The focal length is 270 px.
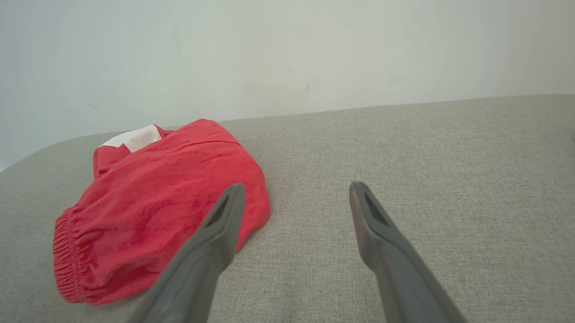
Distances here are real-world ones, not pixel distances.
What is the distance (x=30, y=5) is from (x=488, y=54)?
0.99 m

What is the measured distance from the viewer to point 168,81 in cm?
65.0

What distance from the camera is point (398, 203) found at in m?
0.21

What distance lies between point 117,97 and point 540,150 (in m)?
0.83

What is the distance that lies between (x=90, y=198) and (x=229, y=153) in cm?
10.7

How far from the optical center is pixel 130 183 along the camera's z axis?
198mm

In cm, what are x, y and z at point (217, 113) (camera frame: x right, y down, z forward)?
(-16.7, -11.5, 66.4)

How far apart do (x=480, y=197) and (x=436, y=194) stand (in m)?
0.03

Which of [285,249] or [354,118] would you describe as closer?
[285,249]

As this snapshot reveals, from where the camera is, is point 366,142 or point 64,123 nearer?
point 366,142

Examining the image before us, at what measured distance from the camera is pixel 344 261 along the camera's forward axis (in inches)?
6.91

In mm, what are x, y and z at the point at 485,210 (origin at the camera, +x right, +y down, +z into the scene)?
(151, 37, 186)

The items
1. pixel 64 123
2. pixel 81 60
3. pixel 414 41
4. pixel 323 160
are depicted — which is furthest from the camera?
pixel 64 123

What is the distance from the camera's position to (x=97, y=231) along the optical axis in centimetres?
18.2

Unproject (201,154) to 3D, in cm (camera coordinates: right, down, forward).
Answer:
(-7.1, -0.5, 22.7)

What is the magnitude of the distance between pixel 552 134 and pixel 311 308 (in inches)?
12.13

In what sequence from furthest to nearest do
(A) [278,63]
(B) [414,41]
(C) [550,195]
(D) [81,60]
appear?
(D) [81,60] > (A) [278,63] > (B) [414,41] > (C) [550,195]

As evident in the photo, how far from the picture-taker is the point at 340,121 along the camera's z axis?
14.66 inches

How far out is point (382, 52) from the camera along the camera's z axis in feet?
1.72

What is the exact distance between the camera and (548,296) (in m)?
0.13

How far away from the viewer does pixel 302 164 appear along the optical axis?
283 mm

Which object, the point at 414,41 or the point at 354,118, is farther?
the point at 414,41

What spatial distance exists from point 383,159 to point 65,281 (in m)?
0.27
